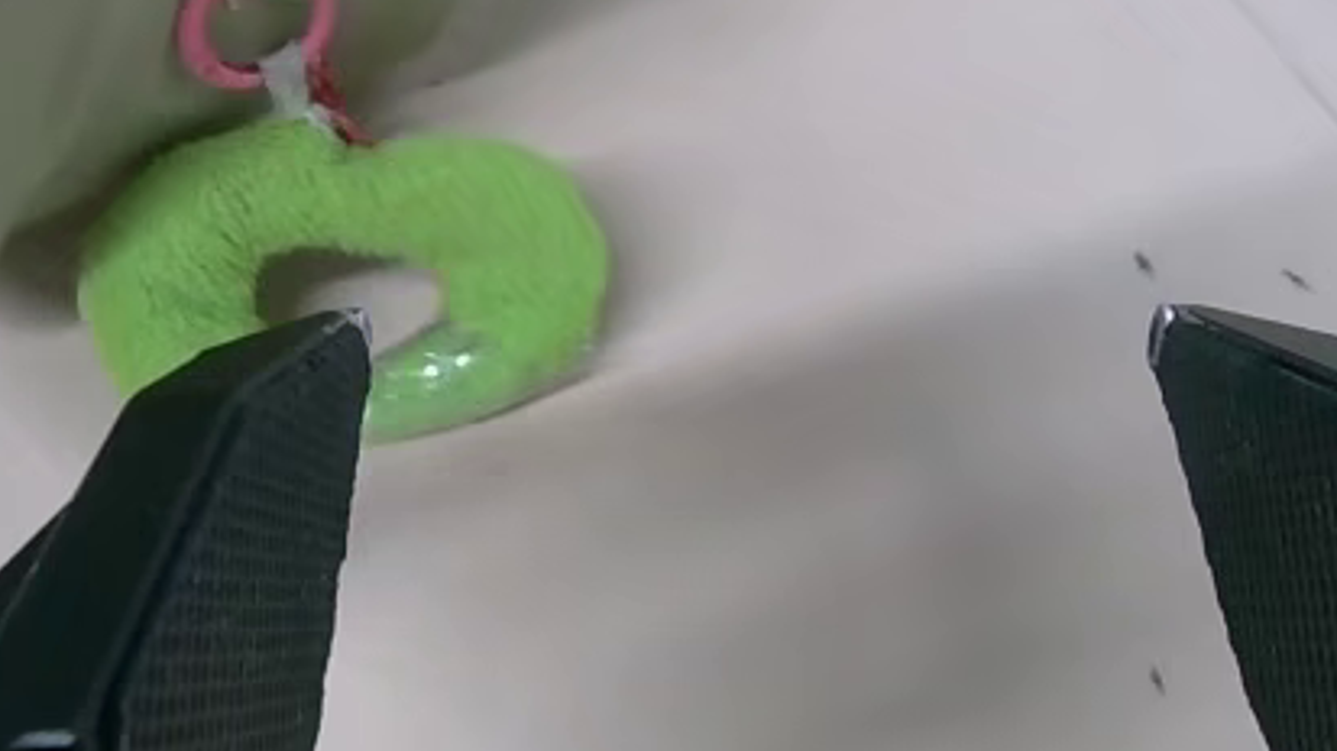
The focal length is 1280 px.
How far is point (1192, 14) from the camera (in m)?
0.255
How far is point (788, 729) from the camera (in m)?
0.176
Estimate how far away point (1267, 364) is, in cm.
8.5
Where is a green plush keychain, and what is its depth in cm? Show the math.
Position in the image: (480, 215)
Edges: (165, 155), (592, 333)
Size in pixels = sqrt((592 - 165)**2 + (333 - 155)**2) = 463 px
Actual size ~ 7.1 cm
Depth = focal length * actual size / size in pixels = 1280 * 7.1 / 463 = 19.6 cm
